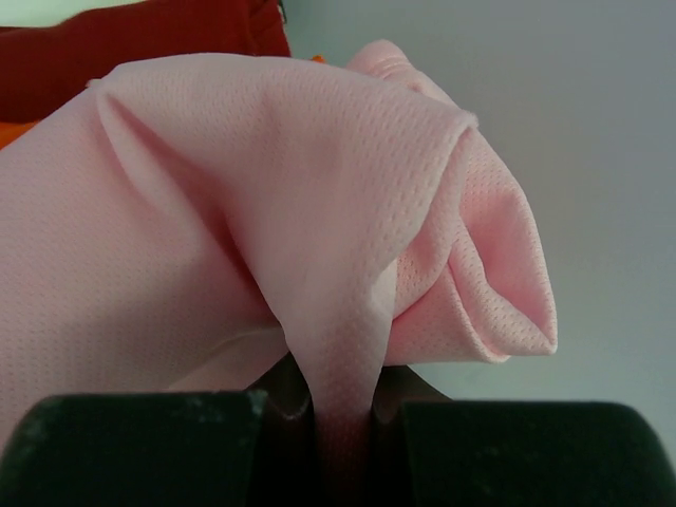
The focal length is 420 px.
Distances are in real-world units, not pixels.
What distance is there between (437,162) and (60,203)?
89mm

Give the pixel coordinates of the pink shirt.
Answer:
[264, 190]

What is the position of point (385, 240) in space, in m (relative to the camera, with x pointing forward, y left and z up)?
(0.075, -0.007, 0.004)

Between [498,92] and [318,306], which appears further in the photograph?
[498,92]

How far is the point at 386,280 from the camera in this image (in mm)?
78

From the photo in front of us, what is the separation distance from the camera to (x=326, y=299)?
7.9cm

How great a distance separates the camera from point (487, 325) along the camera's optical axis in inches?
3.51

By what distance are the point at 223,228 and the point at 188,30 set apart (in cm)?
12.8

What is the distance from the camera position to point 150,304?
10.3 centimetres

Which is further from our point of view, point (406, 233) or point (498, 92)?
point (498, 92)

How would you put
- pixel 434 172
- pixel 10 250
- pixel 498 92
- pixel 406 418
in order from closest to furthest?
pixel 406 418
pixel 434 172
pixel 10 250
pixel 498 92

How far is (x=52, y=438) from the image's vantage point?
0.104ft

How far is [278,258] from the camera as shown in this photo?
3.75 inches

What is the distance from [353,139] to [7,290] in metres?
0.085

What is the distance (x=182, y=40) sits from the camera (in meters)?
0.181

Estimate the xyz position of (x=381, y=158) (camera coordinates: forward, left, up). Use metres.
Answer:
(0.076, -0.006, 0.018)

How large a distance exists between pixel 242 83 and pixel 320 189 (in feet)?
0.108

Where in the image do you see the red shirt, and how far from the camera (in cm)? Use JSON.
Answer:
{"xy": [158, 42], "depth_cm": 17.4}

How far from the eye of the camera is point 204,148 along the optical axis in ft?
0.325
